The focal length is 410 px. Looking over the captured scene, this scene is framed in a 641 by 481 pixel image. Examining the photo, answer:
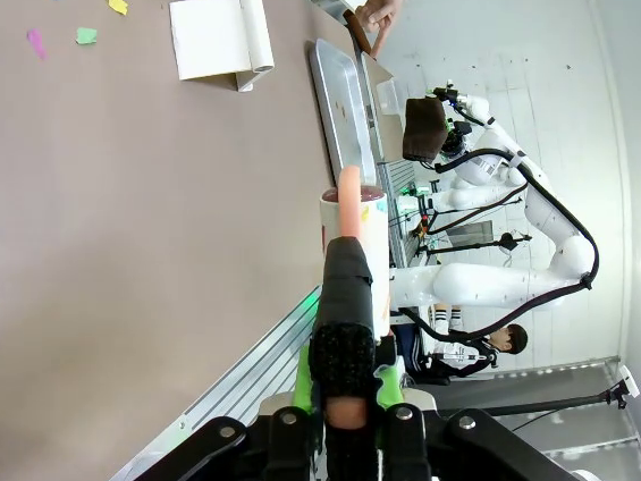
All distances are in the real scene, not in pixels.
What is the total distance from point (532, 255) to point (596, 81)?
5.961 feet

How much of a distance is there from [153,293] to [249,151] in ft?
0.860

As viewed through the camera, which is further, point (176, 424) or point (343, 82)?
point (343, 82)

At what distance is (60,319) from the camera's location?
10.52 inches

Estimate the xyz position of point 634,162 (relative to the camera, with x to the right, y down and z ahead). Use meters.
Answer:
(2.866, -0.693, 2.934)

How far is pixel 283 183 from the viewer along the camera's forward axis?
25.37 inches

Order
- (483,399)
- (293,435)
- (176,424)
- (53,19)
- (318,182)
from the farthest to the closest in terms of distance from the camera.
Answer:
(483,399)
(318,182)
(176,424)
(53,19)
(293,435)

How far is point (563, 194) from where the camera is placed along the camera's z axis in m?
3.464

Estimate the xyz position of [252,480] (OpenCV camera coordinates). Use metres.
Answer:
(-0.018, 0.064, 0.096)

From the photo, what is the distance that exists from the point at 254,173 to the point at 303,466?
0.510 meters

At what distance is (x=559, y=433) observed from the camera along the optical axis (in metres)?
2.914

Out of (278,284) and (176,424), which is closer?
(176,424)

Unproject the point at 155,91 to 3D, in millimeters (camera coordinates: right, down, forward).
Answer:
(-172, -156, 388)

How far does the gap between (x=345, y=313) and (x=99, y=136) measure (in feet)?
0.991

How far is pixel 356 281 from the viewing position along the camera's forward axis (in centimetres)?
14.6

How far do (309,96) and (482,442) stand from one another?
0.773m

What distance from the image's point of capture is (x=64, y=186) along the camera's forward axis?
28.3 centimetres

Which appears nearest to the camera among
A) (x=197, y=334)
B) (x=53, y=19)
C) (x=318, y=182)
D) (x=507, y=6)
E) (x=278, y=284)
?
(x=53, y=19)

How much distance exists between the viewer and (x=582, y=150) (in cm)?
329.7

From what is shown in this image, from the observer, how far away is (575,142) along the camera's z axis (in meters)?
3.309

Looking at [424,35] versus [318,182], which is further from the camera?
[424,35]

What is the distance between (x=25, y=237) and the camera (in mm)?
247

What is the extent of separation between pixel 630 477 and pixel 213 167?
11.590 feet
